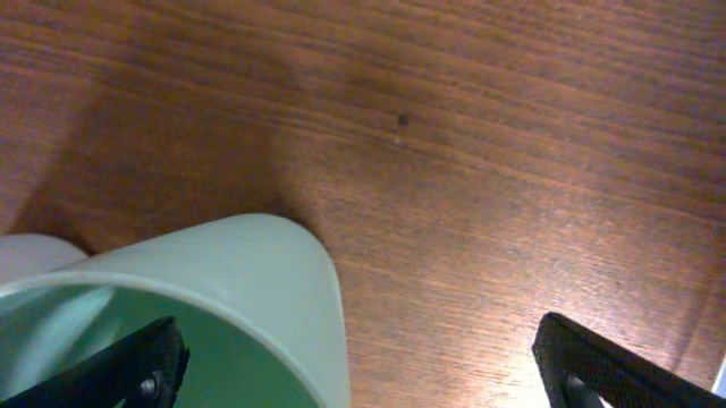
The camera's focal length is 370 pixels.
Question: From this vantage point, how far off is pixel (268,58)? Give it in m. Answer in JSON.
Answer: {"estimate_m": 0.130}

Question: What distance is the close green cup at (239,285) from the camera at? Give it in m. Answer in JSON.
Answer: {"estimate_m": 0.069}

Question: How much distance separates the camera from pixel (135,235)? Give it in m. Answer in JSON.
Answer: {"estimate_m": 0.143}

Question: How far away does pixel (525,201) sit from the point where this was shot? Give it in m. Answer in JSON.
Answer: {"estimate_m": 0.135}

